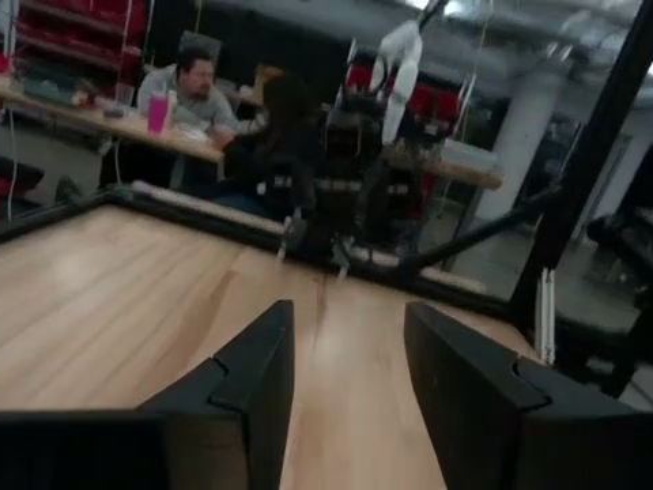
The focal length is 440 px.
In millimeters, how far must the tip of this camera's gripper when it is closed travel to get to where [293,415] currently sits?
290

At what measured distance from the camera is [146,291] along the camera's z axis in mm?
507

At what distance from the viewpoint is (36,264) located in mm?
496

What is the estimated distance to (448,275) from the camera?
91.3 centimetres

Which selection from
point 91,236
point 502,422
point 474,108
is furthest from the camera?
point 474,108

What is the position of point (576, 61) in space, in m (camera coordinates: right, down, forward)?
(2.563, -1.882, 4.601)

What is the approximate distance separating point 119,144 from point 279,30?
2.677 metres

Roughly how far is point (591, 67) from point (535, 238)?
4830mm

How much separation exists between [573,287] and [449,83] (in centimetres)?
244.5

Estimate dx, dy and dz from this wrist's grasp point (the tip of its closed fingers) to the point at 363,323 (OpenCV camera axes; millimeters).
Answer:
(45, 89, 505)

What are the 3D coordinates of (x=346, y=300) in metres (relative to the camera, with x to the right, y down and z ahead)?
(0.029, 0.084, 0.673)

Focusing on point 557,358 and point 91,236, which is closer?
point 91,236

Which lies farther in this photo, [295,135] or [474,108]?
[474,108]

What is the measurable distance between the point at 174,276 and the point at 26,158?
3.227m

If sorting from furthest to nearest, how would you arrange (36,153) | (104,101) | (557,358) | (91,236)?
(36,153) > (104,101) > (557,358) > (91,236)

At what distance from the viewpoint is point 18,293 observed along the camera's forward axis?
1.392 feet

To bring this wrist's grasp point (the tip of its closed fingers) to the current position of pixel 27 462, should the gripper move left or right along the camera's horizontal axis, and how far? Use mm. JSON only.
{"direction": "left", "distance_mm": 30}

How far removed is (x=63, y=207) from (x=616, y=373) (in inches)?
36.72

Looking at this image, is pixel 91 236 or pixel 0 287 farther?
pixel 91 236

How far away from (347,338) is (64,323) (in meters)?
0.314

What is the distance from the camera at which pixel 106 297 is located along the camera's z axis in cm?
47.0

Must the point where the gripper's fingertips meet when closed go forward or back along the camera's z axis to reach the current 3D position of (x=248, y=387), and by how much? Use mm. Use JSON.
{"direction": "back", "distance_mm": 45}

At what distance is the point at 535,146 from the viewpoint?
15.676 ft

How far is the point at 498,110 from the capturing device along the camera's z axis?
15.818 feet

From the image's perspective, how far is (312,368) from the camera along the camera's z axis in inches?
17.52

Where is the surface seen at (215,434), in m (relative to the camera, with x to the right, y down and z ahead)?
(-0.012, 0.021, 0.049)

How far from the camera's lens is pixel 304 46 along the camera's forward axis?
14.973 feet
